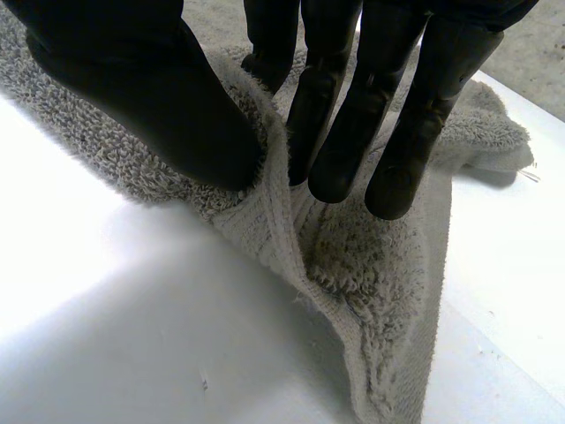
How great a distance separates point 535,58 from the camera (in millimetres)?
519

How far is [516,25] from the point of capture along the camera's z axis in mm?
520

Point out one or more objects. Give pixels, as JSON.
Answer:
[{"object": "towel", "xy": [380, 283]}]

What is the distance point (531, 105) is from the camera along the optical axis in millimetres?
522

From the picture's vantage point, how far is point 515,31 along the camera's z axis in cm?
52.4

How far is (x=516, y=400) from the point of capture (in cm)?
13.2

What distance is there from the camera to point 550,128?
18.35 inches

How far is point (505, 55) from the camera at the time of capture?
541 millimetres
